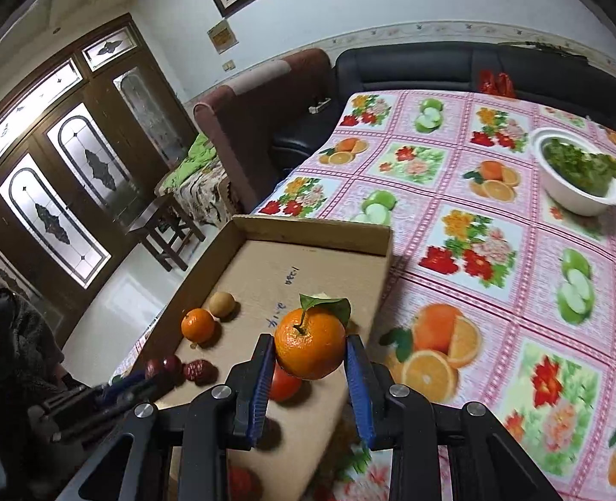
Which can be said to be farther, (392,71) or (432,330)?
(392,71)

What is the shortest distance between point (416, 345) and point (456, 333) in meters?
0.04

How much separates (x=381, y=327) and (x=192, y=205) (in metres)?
2.06

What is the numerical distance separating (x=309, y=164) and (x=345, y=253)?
0.710 ft

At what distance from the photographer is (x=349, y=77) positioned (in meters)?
1.29

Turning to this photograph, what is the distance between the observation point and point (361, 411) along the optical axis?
0.07 metres

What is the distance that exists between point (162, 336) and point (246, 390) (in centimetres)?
22.3

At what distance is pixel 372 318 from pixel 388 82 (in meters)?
1.45

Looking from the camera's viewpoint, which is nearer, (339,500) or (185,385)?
(339,500)

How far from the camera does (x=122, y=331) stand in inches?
63.97

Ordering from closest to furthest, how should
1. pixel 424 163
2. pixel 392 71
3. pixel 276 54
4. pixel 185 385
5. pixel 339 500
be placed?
pixel 339 500
pixel 185 385
pixel 424 163
pixel 392 71
pixel 276 54

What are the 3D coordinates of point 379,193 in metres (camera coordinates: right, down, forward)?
(0.090, -0.073, 0.322)

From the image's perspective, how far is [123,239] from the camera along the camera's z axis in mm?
2474

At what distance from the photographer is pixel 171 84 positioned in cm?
242.1

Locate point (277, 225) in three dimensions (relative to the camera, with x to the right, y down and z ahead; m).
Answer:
(-0.034, -0.028, 0.298)

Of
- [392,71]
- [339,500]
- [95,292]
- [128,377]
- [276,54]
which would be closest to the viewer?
[339,500]

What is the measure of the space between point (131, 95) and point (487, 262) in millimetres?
3387

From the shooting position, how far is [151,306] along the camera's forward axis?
1.68 meters

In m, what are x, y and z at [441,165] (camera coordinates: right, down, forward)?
(0.184, -0.122, 0.321)

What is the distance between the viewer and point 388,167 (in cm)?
35.3

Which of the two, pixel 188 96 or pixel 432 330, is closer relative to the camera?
pixel 432 330

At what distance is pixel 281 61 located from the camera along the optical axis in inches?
49.33

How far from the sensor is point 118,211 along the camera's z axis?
237.3 cm
